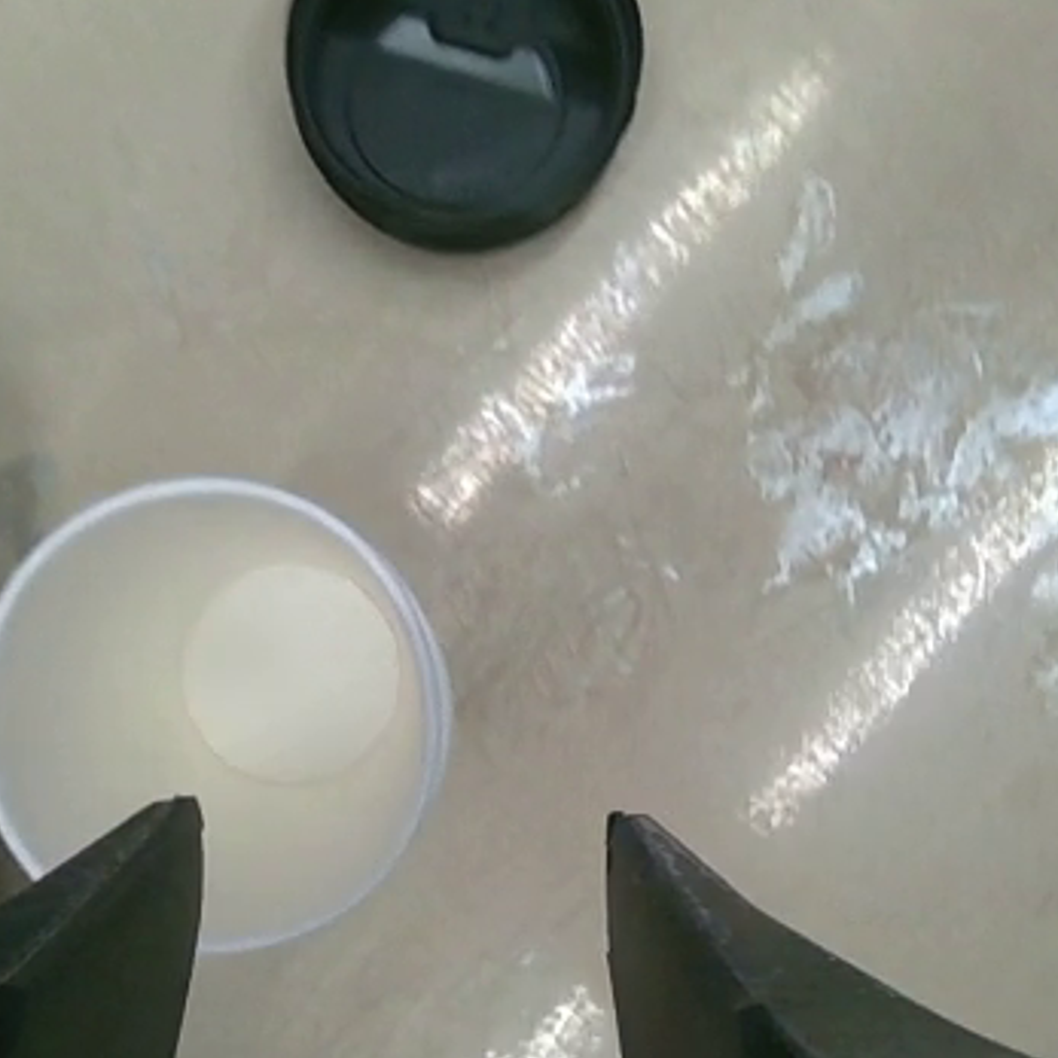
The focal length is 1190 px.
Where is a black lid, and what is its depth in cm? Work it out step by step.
Position in the image: (461, 22)
Opposite edges: (288, 68), (638, 68)
Apparent size = 638 - 288 = 350 px
Real size ≈ 9.2 cm
Depth = focal length × real size / apparent size = 1190 × 9.2 / 350 = 31.3 cm
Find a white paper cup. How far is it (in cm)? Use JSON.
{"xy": [205, 620], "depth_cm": 34.7}
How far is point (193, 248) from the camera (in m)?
0.342
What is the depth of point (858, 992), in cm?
8.8
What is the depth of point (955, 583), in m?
0.345
